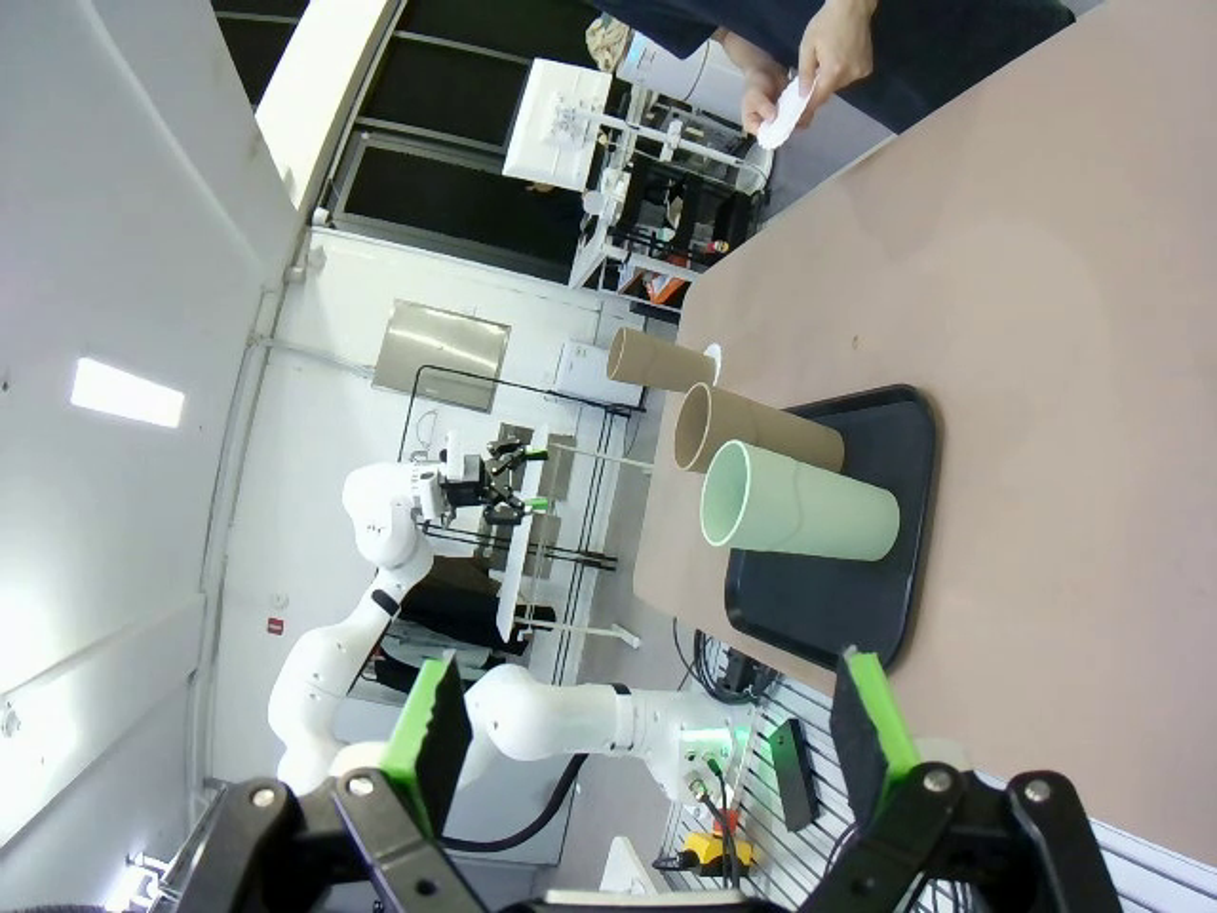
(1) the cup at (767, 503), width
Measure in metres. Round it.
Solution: 0.07 metres
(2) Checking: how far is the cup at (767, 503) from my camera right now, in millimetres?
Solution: 510 millimetres
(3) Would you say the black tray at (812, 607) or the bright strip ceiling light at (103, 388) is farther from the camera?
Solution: The bright strip ceiling light
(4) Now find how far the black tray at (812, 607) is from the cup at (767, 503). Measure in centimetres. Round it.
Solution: 21 centimetres
